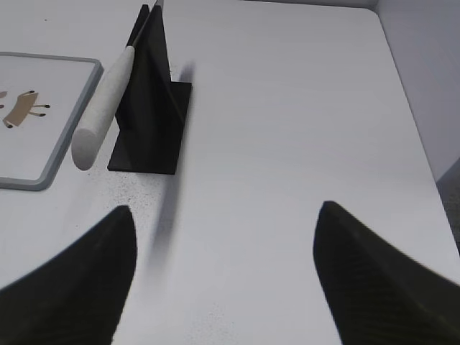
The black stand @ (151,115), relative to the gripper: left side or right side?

Relative to the gripper, the black stand @ (151,115) is on the left.

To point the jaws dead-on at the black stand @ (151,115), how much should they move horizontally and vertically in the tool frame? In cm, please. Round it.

To line the gripper up with the black stand @ (151,115) in its own frame, it should move 8 cm left and 4 cm down.

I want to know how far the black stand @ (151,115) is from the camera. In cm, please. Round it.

The black stand @ (151,115) appears at a camera distance of 39 cm.

